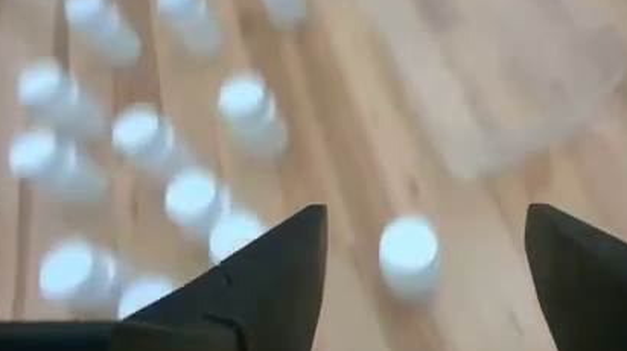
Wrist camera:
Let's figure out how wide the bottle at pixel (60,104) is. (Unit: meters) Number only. 0.042
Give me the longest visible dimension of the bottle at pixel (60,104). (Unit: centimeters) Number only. 7.6
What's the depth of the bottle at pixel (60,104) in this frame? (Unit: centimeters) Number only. 40.6
